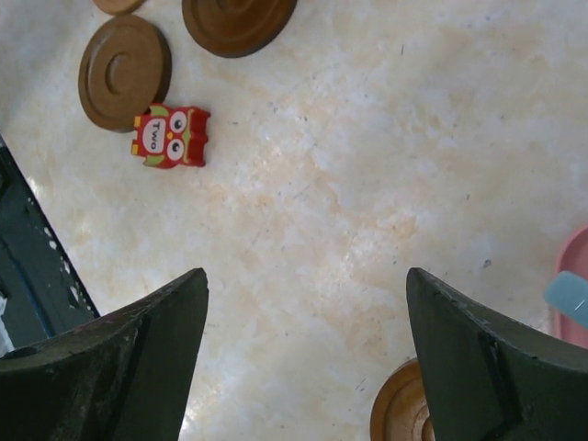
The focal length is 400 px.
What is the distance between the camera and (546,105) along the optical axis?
0.766ft

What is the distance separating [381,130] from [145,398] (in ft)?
0.766

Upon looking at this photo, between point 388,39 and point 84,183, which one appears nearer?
point 388,39

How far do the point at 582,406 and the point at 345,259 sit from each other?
9.31 inches

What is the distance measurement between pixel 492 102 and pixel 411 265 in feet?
0.389

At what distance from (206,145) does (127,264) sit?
0.139 meters

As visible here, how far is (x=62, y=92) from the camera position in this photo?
433mm

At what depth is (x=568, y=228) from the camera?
0.226m

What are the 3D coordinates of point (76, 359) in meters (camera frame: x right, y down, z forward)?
(-0.038, 0.024, 0.071)

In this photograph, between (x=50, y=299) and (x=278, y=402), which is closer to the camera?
(x=278, y=402)

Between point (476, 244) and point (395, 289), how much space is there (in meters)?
0.061

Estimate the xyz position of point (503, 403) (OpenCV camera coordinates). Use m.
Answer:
(0.040, 0.035, 0.072)

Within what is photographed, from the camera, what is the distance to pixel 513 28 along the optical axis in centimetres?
24.3

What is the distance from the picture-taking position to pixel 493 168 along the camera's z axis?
0.246 metres

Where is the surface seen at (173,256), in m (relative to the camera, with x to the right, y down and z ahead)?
(-0.107, 0.032, 0.359)

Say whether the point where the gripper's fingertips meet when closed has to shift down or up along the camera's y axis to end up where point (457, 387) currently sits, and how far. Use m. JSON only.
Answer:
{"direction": "down", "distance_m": 0.020}

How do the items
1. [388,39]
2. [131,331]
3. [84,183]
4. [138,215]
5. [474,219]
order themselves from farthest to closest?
[84,183], [138,215], [388,39], [474,219], [131,331]

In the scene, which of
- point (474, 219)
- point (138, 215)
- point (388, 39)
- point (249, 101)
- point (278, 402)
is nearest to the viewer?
point (474, 219)

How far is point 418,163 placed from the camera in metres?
0.267

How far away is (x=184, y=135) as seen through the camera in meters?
0.334

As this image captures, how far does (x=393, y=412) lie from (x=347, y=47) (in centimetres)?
26.0

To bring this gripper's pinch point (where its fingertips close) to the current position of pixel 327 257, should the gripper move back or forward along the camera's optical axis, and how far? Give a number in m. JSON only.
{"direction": "forward", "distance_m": 0.145}

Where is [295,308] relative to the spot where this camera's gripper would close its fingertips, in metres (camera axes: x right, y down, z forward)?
(-0.003, 0.046, 0.155)

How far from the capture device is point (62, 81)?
433 millimetres

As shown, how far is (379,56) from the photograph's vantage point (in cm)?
28.1

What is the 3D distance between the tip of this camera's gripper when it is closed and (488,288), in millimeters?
154

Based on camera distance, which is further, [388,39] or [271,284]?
[271,284]
